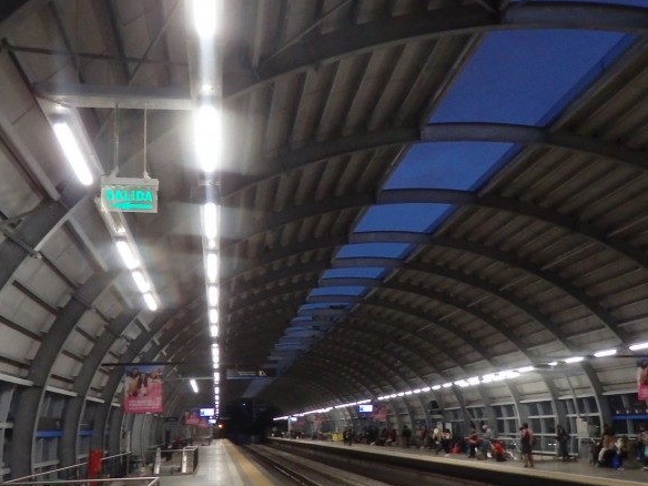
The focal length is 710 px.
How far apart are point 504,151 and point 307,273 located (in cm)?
1225

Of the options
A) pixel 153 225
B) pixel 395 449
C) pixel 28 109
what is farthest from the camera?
pixel 395 449

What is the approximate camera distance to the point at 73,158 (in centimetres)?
774

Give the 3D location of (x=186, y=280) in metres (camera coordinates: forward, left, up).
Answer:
(22.94, 4.36, -1.23)

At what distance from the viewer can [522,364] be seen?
3008 cm

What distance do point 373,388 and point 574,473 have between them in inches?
1403

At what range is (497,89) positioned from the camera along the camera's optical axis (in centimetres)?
1519

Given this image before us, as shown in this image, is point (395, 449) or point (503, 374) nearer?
point (503, 374)

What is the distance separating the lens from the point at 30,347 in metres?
15.8

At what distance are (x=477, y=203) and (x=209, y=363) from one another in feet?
86.6

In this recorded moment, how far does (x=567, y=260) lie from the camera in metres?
23.8

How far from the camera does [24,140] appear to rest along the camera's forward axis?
9.98 m

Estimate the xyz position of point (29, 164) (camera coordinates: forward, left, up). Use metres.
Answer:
(10.28, 4.10, 1.07)

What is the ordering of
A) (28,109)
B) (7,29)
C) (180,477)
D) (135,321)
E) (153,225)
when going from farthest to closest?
(180,477), (135,321), (153,225), (28,109), (7,29)

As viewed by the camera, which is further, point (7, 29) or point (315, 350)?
point (315, 350)

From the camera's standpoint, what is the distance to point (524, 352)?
101 feet

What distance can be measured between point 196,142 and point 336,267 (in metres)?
19.4

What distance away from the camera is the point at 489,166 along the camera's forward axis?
19192 mm

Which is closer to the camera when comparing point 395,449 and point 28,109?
point 28,109

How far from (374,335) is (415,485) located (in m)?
14.6

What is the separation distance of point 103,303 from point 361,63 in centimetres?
1011

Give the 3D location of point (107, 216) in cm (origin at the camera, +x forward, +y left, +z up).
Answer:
(894, 266, 30)

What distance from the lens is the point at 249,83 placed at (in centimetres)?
1065
